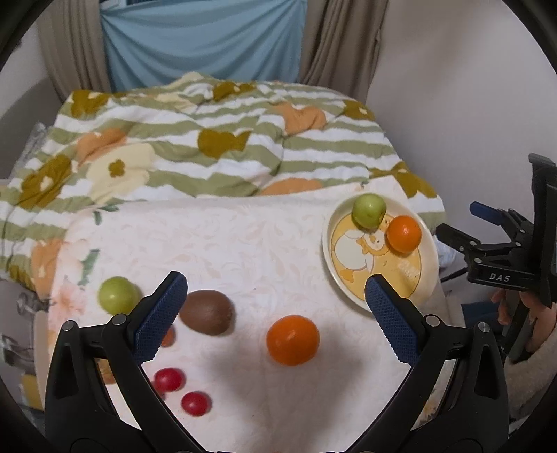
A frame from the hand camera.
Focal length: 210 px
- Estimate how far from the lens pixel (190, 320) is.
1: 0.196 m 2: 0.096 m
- 1
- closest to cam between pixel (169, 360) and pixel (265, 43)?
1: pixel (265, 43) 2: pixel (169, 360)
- 2
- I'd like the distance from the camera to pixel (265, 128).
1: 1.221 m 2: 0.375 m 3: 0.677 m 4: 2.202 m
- 3
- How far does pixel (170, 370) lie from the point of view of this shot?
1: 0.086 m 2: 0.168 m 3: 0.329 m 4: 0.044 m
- 2
